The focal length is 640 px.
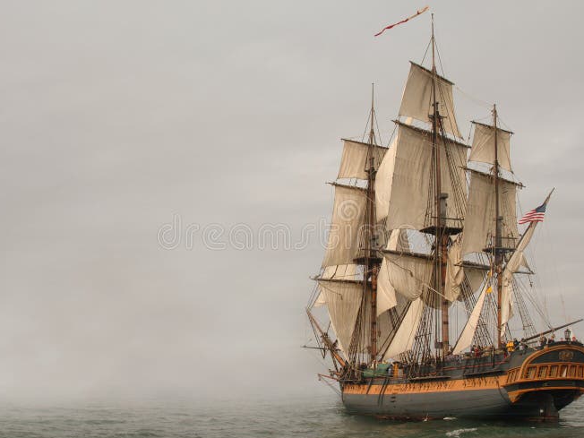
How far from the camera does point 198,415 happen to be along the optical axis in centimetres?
7796

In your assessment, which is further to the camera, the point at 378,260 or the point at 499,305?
the point at 378,260

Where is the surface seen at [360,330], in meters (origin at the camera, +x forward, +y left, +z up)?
(76.20, -8.12, -13.26)

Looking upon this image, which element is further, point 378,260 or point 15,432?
point 378,260

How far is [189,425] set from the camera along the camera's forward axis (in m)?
63.0

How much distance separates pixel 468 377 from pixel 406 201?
21.6 m

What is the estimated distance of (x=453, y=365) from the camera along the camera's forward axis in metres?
54.3

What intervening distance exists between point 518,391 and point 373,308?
95.8 ft

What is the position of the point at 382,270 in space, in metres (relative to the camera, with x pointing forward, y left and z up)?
(68.38, -9.66, -5.42)

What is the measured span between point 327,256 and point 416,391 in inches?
1006

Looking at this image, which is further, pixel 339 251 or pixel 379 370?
pixel 339 251

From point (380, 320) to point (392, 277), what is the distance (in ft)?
39.6

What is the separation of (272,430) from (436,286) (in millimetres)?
23436

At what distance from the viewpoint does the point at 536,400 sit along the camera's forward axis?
48462 millimetres

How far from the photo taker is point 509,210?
6560 cm

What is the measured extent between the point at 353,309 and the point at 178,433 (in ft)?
93.0

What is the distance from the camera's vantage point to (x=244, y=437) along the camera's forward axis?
50220 mm

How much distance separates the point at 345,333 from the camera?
74.8 m

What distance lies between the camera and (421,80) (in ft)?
230

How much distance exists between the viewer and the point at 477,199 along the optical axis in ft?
210

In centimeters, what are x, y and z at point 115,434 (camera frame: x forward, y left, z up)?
(5295, 1448, -1777)
